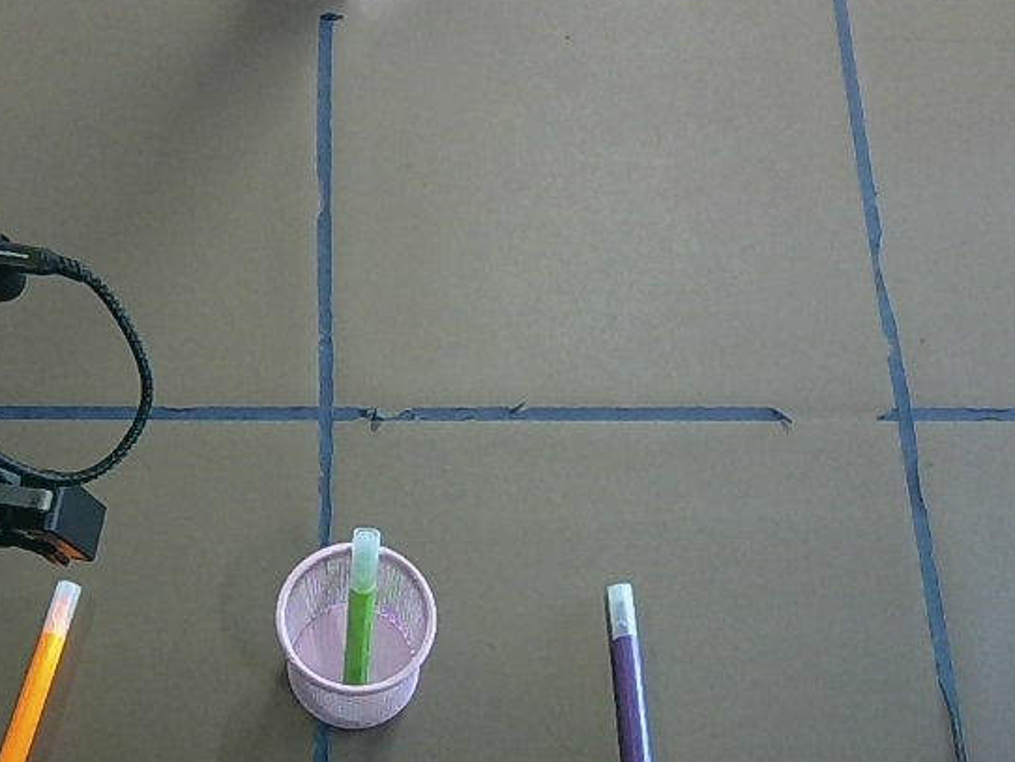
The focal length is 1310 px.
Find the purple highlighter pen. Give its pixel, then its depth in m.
(622, 600), 0.852 m
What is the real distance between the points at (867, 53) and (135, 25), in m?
0.568
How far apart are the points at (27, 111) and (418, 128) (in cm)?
29.4
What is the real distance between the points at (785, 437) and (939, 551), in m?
0.124
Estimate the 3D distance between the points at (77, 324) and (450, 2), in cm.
39.6
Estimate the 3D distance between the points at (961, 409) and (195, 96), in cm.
59.8
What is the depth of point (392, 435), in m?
0.893
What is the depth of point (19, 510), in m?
0.569
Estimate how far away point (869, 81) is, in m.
1.001
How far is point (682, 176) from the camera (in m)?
0.973
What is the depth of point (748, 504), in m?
0.877
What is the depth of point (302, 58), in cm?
100.5
